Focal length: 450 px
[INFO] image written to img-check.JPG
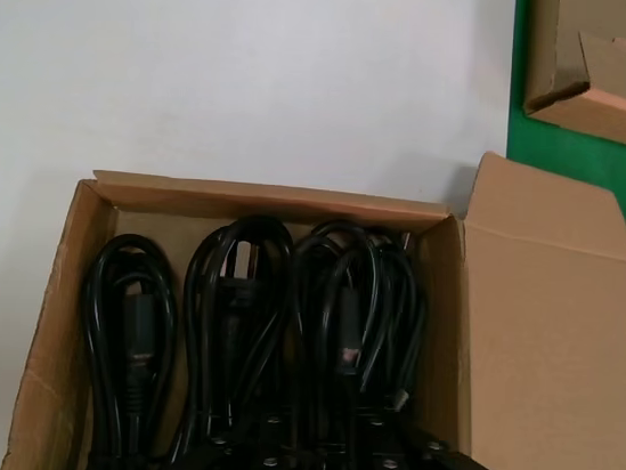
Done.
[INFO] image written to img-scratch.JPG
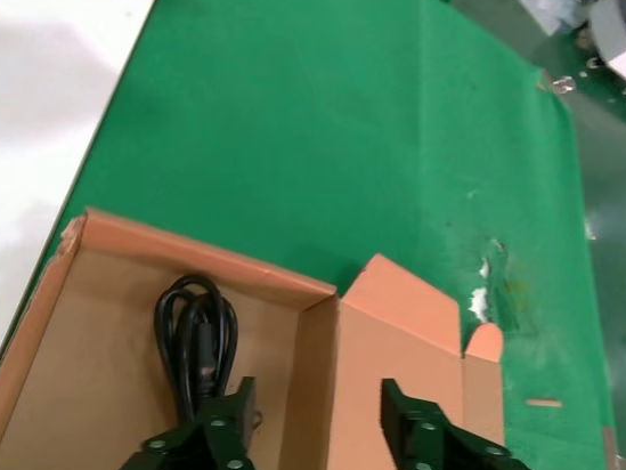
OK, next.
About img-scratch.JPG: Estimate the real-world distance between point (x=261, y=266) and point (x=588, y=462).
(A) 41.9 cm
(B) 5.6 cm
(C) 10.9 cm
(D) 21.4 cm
(A)
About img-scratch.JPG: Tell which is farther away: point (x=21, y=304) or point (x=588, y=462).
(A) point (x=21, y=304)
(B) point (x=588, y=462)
(B)
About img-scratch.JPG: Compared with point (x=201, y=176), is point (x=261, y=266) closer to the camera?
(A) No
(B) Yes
(B)
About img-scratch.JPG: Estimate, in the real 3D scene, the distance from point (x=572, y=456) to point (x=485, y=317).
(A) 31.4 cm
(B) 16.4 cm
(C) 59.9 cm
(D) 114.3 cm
(B)
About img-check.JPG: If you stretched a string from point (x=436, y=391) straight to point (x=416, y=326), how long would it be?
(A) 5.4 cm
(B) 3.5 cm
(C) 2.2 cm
(B)
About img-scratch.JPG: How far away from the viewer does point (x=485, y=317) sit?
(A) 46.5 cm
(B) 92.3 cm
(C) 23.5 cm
(A)
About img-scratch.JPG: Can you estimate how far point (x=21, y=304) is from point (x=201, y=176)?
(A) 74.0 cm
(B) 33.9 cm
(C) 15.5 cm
(C)
